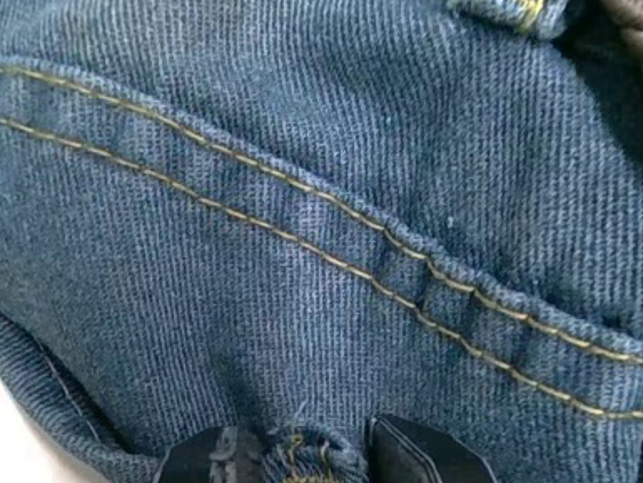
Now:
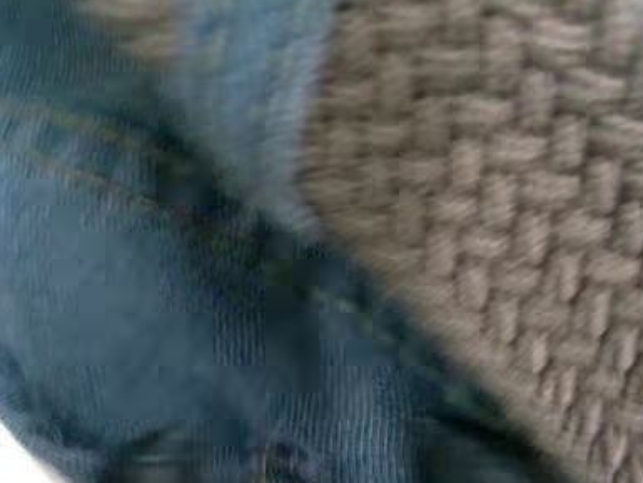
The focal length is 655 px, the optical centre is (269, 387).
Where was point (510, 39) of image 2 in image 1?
out of view
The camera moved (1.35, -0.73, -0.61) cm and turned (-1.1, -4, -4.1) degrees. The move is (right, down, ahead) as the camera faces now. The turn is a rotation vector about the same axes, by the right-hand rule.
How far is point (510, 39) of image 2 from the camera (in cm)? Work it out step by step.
Match in image 1: out of view, so can't triangulate
Depth ≈ 6.2 cm
